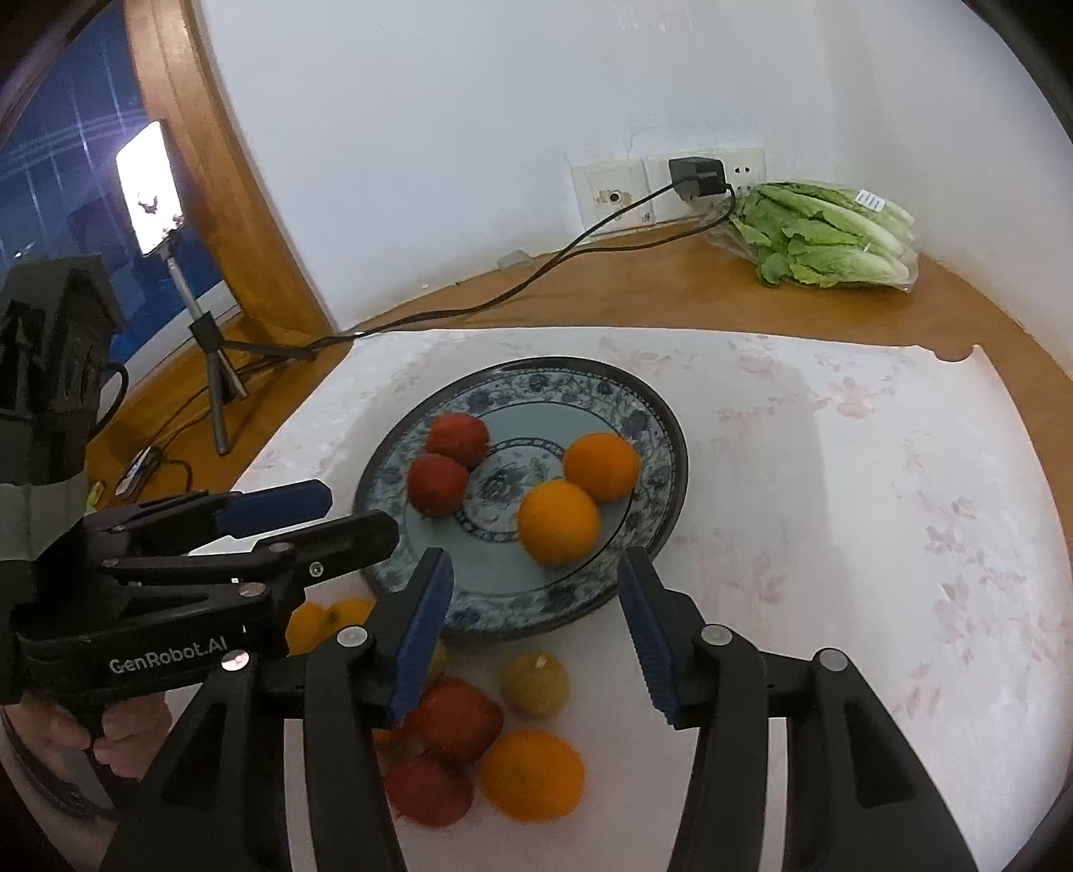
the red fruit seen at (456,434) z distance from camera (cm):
20.9
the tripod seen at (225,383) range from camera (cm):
37.6
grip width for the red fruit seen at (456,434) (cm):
3.3
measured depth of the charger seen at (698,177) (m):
0.337
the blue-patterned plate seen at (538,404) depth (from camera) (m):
0.248
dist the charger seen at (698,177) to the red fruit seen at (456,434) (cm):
36.9
